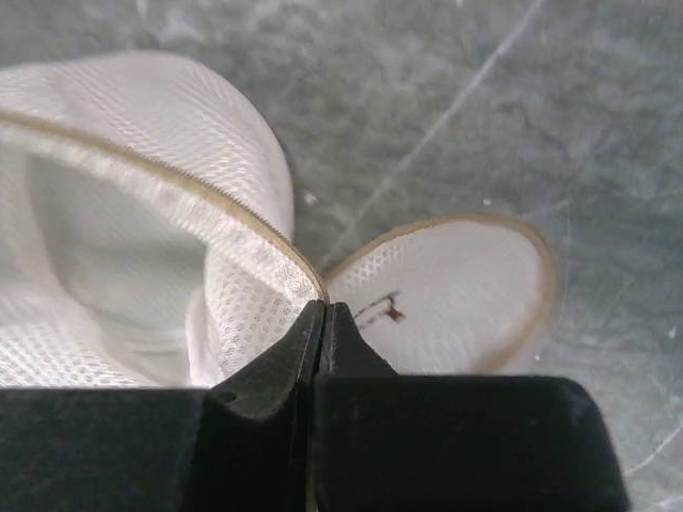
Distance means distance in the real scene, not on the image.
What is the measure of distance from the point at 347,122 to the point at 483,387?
0.766 feet

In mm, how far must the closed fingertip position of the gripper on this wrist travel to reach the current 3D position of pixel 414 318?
116

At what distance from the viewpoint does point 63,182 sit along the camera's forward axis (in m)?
0.245

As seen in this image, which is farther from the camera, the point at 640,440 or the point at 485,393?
the point at 640,440

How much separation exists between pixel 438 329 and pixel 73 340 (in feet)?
0.655

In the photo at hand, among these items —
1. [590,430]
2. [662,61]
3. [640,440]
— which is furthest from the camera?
[640,440]

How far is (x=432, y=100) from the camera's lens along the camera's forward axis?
9.82 inches

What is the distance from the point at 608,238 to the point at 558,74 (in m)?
0.095

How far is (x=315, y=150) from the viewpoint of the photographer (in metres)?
0.255

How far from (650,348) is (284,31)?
274mm

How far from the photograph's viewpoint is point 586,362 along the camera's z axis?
10.55 inches

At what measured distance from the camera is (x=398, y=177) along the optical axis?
256 mm

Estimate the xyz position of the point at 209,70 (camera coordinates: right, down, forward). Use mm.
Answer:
(-71, -100, 249)

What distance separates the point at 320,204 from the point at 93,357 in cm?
14.9

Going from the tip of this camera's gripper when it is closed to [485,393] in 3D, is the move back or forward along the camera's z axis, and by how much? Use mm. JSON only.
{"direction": "back", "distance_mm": 116}

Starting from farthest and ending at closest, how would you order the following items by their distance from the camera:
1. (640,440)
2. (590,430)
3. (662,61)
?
1. (640,440)
2. (662,61)
3. (590,430)

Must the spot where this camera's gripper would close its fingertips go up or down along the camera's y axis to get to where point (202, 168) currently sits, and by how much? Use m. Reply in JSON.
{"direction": "up", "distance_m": 0.059}

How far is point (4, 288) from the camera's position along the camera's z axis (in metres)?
0.257

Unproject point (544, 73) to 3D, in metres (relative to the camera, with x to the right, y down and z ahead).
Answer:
(0.109, -0.098, 0.246)

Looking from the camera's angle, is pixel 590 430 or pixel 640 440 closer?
pixel 590 430

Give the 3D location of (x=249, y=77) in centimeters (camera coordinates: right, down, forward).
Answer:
(-5.0, -9.7, 25.0)

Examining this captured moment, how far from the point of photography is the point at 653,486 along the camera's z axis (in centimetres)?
27.8

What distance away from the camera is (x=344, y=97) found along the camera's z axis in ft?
0.821

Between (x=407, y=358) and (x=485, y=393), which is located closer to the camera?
(x=485, y=393)

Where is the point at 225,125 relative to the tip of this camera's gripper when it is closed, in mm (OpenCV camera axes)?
(-54, -83, 82)

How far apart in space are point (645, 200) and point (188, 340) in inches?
10.39

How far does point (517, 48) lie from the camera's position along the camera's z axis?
0.244 meters
